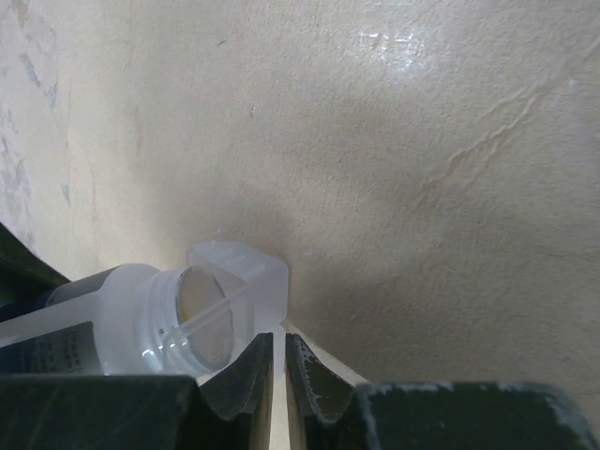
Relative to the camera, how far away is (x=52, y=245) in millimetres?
366

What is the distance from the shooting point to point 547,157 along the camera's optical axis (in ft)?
0.30

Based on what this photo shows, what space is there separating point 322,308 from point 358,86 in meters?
0.08

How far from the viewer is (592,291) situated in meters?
0.09

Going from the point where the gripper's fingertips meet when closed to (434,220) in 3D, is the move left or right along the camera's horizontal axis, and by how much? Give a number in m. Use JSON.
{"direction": "right", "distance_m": 0.045}

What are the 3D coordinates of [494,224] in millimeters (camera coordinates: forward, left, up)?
(102, -48, 0)

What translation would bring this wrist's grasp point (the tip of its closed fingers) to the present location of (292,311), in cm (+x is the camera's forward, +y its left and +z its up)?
(1.5, -0.6, 0.4)

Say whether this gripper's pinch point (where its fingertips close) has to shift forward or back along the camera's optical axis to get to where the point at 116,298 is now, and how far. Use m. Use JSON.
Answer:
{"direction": "back", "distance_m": 0.022}

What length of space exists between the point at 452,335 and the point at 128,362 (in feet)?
0.31

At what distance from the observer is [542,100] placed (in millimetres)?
89

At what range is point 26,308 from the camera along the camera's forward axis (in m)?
0.14

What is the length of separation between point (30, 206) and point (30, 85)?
0.13 metres

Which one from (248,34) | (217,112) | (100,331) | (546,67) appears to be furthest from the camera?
(217,112)

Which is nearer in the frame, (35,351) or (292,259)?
(35,351)

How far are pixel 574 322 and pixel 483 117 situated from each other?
0.171 ft

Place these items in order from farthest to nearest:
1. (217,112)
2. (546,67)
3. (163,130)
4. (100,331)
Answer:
(163,130), (217,112), (100,331), (546,67)

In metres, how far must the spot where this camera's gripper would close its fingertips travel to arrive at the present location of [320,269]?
0.03

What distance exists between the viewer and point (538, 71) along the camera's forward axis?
88 millimetres

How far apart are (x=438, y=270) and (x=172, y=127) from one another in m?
0.13

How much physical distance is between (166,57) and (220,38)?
1.55 inches

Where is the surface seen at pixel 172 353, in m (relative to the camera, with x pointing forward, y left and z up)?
(0.121, 0.038, -0.039)

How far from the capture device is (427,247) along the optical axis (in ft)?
0.38

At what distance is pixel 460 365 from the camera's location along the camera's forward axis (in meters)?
0.12

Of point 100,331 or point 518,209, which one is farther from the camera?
point 100,331

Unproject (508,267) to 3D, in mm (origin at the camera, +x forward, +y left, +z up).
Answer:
(102, -51, -11)

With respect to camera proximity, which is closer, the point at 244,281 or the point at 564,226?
the point at 564,226

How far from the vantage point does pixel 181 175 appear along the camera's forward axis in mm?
191
